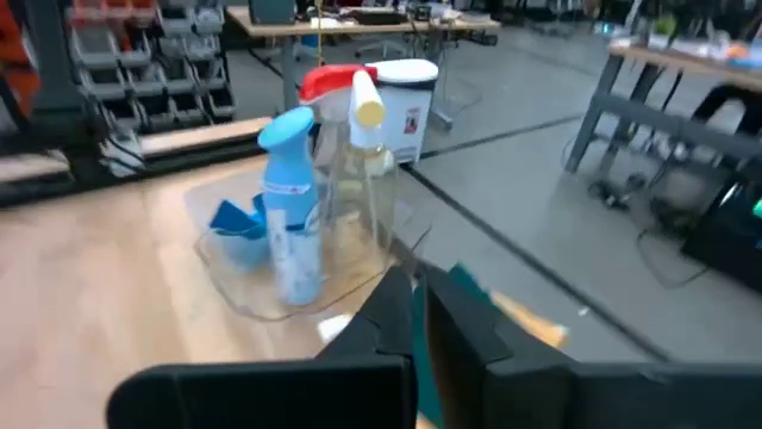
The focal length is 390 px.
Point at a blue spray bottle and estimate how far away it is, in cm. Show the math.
Location: (289, 186)
Opposite edges: (266, 208), (317, 205)
Span in pixels = sqrt((317 - 266)^2 + (208 - 205)^2) = 51 px
Real span ≈ 5.3 cm
Distance = focal length * real span / span in pixels = 390 * 5.3 / 51 = 40.5 cm
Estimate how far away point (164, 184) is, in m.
0.703
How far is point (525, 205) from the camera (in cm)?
217.7
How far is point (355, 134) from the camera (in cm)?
38.3
